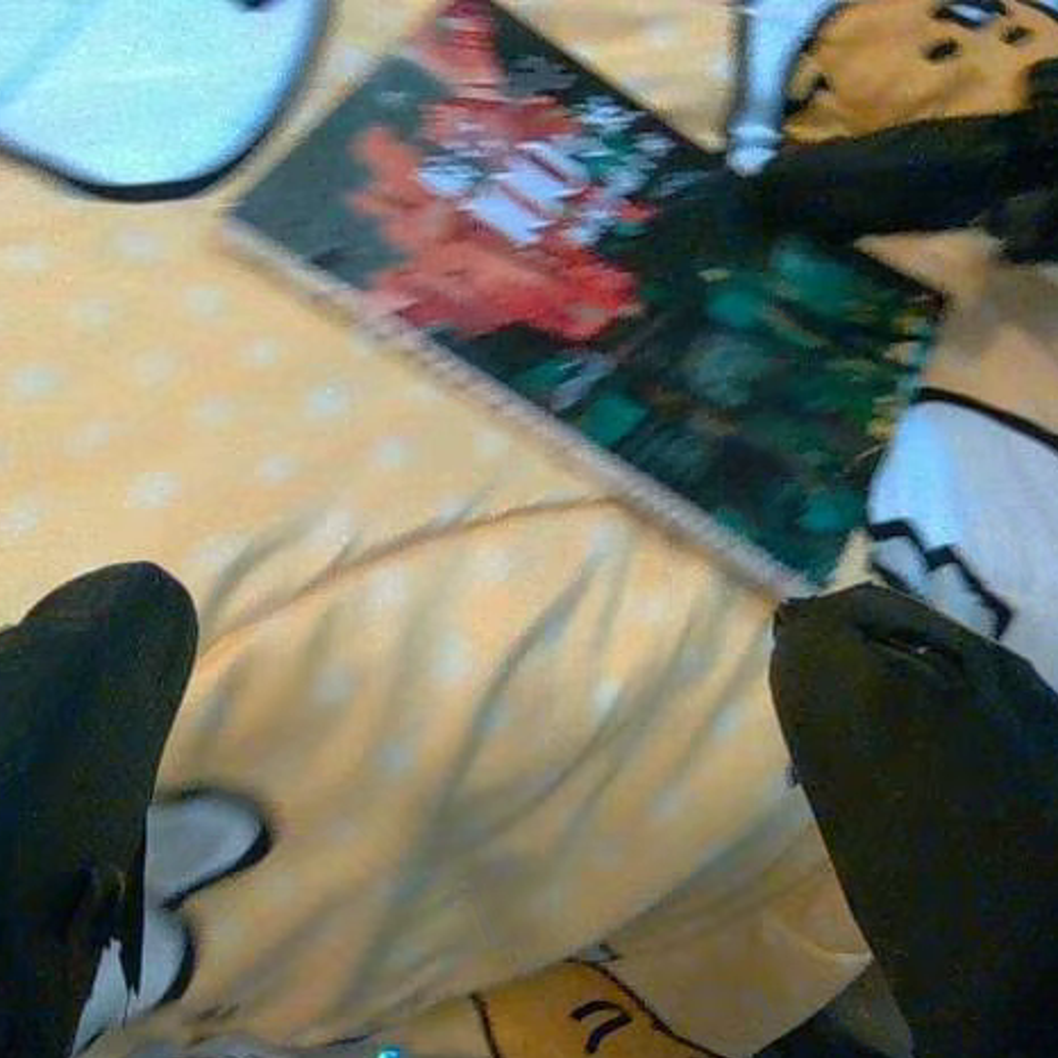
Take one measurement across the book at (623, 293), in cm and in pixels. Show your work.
Actual size ≈ 20.2 cm
Edge pixels: (337, 106), (877, 458)
Size in pixels = √((877 − 337)² + (458 − 106)²) = 645 px
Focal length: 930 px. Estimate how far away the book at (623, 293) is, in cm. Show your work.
Depth = focal length × actual size ÷ size in pixels = 930 × 20.2 ÷ 645 = 29.1 cm
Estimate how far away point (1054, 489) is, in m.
0.291
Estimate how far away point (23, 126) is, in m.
0.280
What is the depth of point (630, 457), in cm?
26.5
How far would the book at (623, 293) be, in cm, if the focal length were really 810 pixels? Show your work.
Depth = focal length × actual size ÷ size in pixels = 810 × 20.2 ÷ 645 = 25.4 cm
